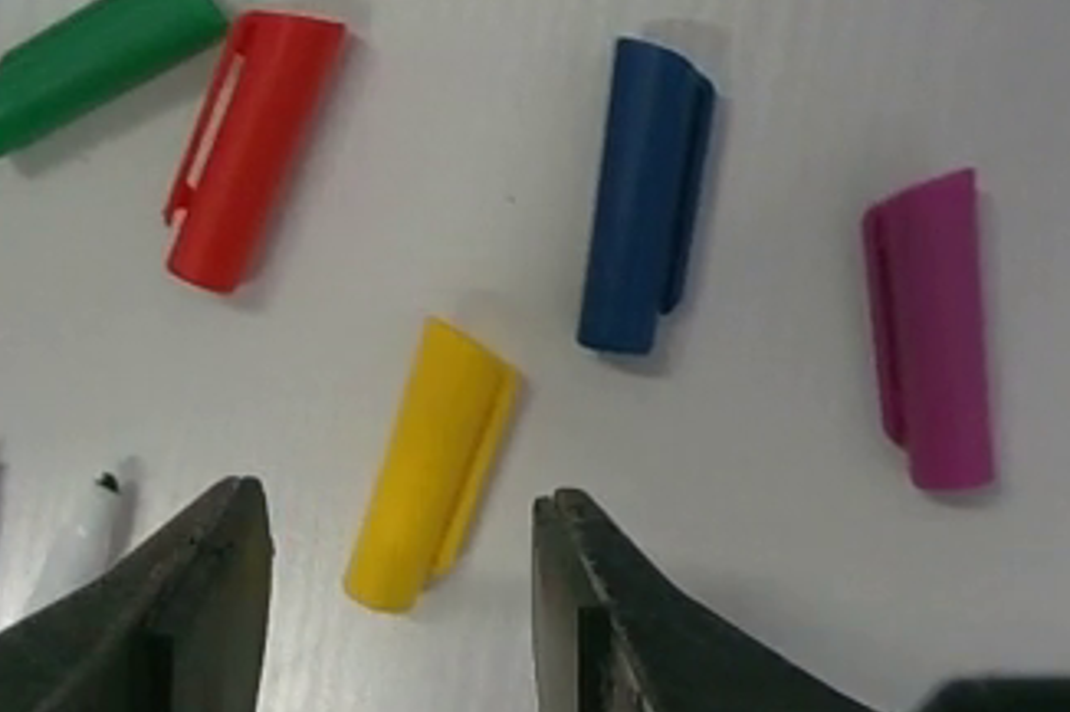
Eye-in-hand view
Query: Would you mind estimating how wide the yellow cap @ (x=434, y=464) is? Measure in millimeters.
Result: 15
Query: I'd like the real length of the yellow cap @ (x=434, y=464), please. Measure in millimeters.
Result: 40
